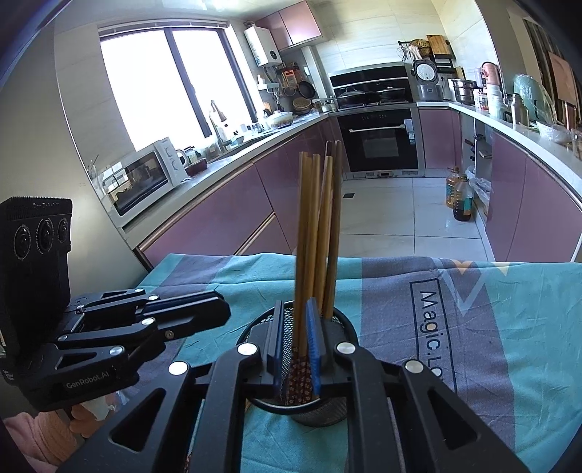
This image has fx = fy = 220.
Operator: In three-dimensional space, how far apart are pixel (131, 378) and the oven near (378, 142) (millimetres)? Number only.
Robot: 2361
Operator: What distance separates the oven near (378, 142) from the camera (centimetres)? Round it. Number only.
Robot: 191
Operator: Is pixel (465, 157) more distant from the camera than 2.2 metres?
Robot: No.
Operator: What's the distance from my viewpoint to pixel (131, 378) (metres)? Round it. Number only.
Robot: 0.07
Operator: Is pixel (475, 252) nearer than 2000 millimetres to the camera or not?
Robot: Yes.
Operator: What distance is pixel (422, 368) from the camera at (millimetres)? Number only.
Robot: 60
